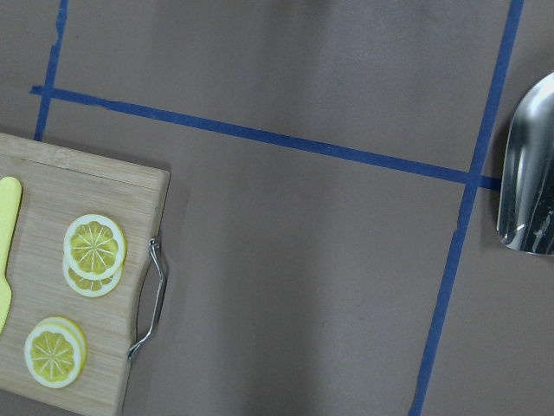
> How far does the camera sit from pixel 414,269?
13.6 inches.
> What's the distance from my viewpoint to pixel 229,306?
14.5 inches.
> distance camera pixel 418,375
13.6 inches.
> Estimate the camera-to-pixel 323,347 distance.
14.1 inches.
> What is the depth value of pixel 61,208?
14.5 inches.
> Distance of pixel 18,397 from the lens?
15.6 inches.
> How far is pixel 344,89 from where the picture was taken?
13.7 inches.
